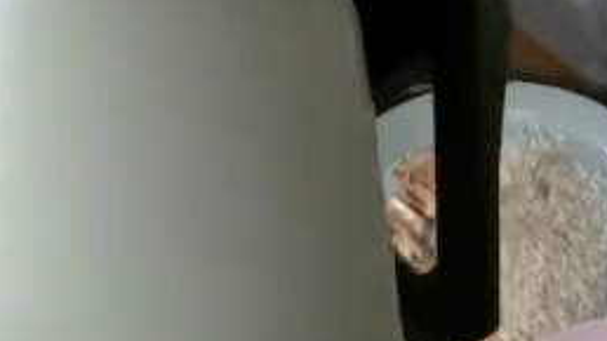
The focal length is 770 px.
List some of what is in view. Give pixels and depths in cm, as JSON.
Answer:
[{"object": "cup", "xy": [135, 248], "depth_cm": 7.3}]

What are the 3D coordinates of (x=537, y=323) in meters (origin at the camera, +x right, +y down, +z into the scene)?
(0.108, 0.073, 0.399)

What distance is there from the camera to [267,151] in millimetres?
83

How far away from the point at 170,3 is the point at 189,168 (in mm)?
19

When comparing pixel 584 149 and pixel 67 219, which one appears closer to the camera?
pixel 67 219

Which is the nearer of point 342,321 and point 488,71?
point 342,321

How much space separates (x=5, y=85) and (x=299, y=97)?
0.108 feet

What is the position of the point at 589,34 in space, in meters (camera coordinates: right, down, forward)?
(0.142, -0.070, 0.427)

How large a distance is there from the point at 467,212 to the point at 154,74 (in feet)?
0.28

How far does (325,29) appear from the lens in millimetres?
97

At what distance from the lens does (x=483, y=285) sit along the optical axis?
0.14 meters

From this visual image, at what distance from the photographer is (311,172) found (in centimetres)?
8.6

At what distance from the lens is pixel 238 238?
0.08 meters

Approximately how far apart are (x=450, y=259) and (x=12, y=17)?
3.73 inches

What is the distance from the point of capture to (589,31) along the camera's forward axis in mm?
427

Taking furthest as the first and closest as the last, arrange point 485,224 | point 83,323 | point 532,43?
point 532,43 → point 485,224 → point 83,323

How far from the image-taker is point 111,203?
0.243 feet

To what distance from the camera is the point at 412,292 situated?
150 millimetres
